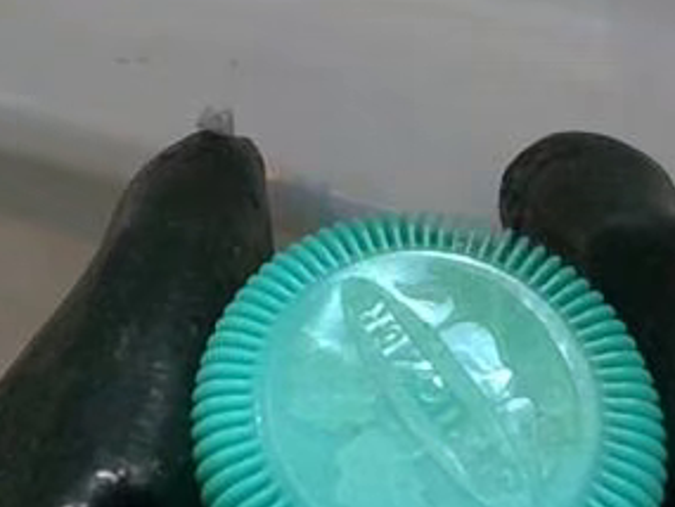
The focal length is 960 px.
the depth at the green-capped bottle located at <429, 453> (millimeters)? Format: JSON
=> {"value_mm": 64}
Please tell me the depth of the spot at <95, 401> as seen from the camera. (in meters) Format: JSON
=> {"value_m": 0.062}
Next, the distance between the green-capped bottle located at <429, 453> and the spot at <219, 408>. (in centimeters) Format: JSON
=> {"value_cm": 1.4}
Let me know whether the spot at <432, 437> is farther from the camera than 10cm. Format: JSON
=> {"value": false}
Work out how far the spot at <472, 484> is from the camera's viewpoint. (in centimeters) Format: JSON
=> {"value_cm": 6.3}
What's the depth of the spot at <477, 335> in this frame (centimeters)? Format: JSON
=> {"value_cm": 6.8}
